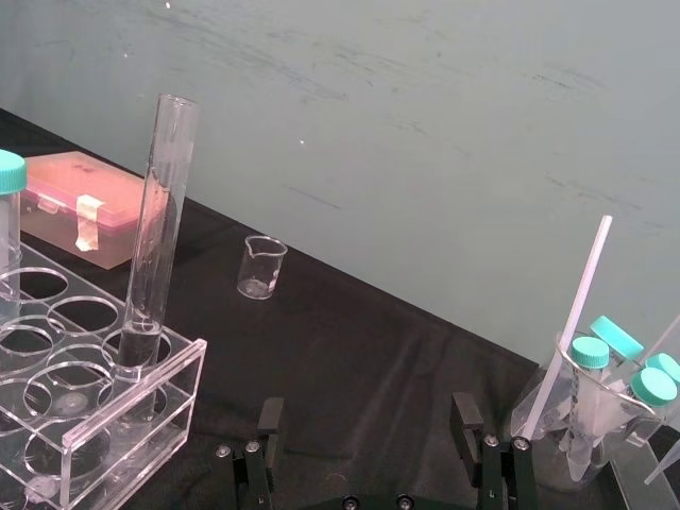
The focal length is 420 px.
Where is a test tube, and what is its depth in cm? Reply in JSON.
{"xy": [177, 112], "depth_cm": 17.8}
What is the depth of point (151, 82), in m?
0.819
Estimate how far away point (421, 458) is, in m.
0.291
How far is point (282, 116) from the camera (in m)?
0.754
